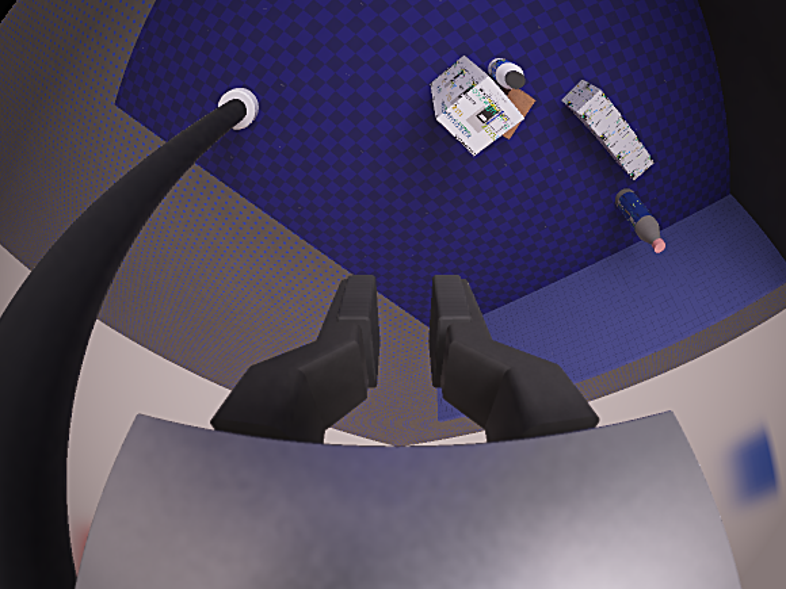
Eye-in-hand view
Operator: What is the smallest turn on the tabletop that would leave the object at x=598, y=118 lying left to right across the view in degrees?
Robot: ~30 deg
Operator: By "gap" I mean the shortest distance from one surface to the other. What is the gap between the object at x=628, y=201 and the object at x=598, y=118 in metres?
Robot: ~0.081 metres
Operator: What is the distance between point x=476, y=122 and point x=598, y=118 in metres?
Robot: ~0.297 metres
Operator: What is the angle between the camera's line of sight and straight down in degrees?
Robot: ~50 deg
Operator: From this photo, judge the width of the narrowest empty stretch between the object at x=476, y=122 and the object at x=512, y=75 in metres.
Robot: ~0.010 metres
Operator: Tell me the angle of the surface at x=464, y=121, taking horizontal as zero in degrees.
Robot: ~0 deg
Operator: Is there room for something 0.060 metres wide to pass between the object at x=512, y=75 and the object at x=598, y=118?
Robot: Yes
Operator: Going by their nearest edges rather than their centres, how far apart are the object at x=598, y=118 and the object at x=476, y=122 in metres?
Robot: ~0.149 metres
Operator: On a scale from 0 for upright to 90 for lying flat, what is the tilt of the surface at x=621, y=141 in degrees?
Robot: ~90 deg
